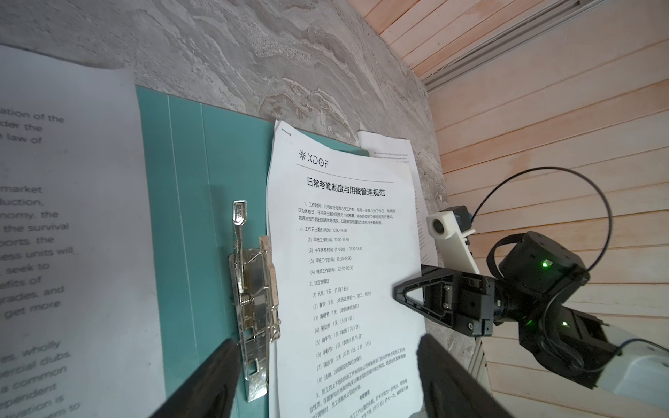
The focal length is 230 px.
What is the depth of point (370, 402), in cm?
25.3
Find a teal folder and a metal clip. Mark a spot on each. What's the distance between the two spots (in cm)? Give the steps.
Teal folder: pixel (207, 145), depth ≈ 17.2 cm
Metal clip: pixel (252, 269), depth ≈ 17.0 cm
Offset across the image ≈ 9.0 cm
Depth offset = 17.2 - 17.0 = 0.2 cm
Straight-line distance = √(offset across the image² + depth offset²) = √(9.0² + 0.2²) = 9.0 cm
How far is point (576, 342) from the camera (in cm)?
28.5
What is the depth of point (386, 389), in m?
0.274
